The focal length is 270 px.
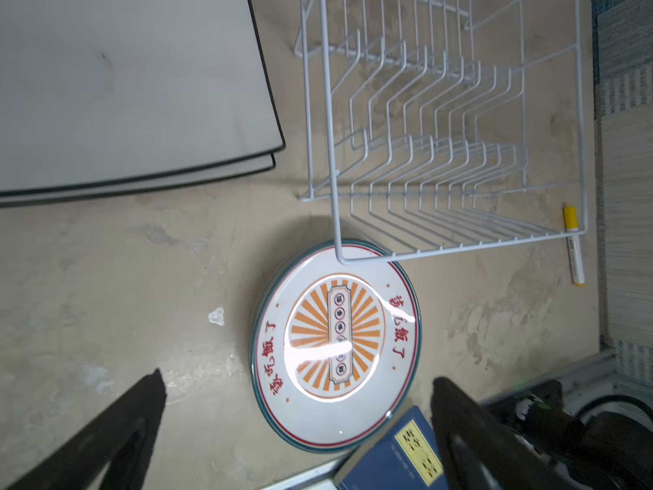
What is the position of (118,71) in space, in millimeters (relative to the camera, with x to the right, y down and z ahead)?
(-163, -128, 194)

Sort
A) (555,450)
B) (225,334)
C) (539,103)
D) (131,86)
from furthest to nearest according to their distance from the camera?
(539,103), (555,450), (225,334), (131,86)

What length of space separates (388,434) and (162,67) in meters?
0.430

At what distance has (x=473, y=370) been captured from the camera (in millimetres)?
443

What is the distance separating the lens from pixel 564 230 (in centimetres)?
55.2

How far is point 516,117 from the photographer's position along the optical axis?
1.574 feet

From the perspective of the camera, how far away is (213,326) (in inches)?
10.36

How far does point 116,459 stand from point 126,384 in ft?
0.742

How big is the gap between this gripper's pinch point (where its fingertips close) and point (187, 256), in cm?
20.1

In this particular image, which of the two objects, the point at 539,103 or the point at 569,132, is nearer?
the point at 539,103

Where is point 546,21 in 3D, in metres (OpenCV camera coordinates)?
(0.380, -0.364, 0.514)

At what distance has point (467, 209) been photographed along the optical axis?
16.93 inches

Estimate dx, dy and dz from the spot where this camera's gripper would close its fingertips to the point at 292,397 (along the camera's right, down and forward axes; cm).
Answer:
(-2.5, 9.6, 18.4)

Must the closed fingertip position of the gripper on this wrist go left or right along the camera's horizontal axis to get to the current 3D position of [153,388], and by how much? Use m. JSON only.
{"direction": "left", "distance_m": 0.039}

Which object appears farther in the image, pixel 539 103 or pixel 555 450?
pixel 539 103

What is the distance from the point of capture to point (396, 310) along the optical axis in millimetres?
337

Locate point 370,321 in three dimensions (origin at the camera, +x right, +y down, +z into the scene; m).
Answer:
(0.048, 0.083, 0.330)

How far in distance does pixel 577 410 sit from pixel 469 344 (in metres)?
0.325

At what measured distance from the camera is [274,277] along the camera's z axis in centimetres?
26.4

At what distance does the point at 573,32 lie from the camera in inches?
21.80

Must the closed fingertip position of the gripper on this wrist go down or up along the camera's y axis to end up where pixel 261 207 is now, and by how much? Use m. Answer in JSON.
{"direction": "up", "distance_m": 0.086}

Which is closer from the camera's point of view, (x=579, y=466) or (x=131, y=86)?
(x=131, y=86)

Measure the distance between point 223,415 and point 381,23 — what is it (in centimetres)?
46.2

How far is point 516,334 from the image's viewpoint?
19.35 inches

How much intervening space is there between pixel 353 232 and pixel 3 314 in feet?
1.070

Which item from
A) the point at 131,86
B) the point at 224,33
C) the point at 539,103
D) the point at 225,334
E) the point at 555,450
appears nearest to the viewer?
the point at 131,86

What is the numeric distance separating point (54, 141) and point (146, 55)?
0.310 feet
